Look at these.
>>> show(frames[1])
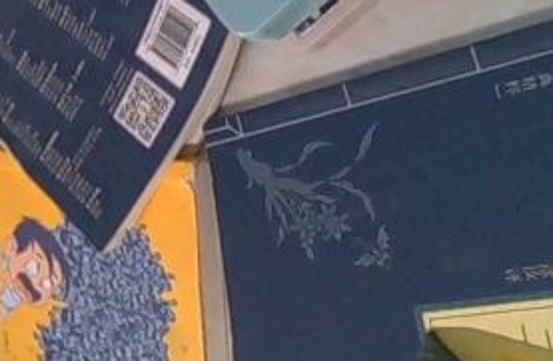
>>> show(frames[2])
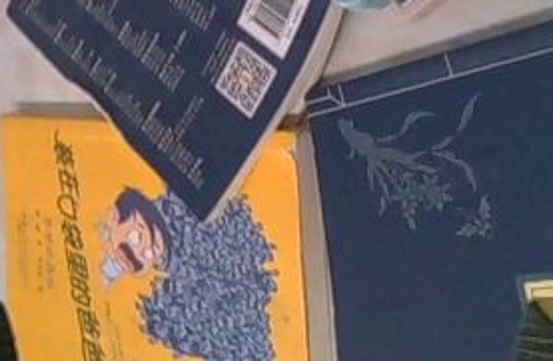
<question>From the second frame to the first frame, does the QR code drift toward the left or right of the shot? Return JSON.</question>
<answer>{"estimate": "left"}</answer>
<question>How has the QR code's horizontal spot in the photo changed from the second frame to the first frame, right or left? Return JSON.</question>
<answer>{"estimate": "left"}</answer>
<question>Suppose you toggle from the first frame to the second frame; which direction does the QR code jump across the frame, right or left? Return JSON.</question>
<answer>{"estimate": "right"}</answer>
